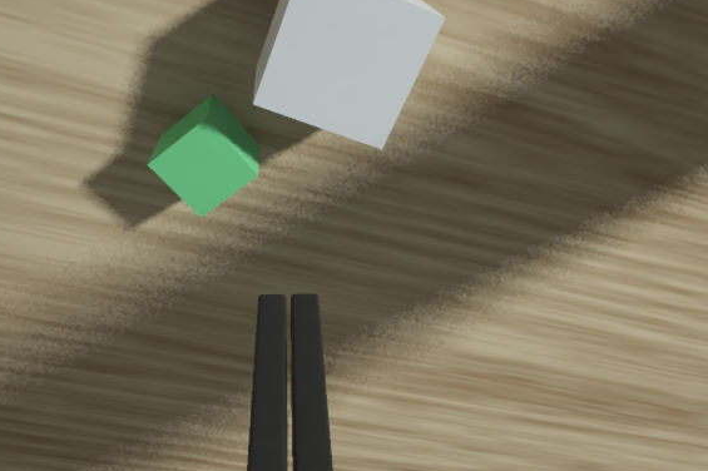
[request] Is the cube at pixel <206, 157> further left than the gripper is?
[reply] yes
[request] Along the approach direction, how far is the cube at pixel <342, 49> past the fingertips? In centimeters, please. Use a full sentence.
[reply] The approach depth from the fingertips to the cube at pixel <342, 49> is about 5.7 cm.
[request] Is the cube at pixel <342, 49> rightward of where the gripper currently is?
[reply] yes
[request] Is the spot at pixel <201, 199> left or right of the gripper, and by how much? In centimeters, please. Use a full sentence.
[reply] For the fingers to line up with the spot at pixel <201, 199>, the hand should shift 2.6 cm to the left.
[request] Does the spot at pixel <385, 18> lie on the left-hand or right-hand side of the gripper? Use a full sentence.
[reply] In the photo, the spot at pixel <385, 18> is found to the right of the gripper.
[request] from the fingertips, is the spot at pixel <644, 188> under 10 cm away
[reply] no
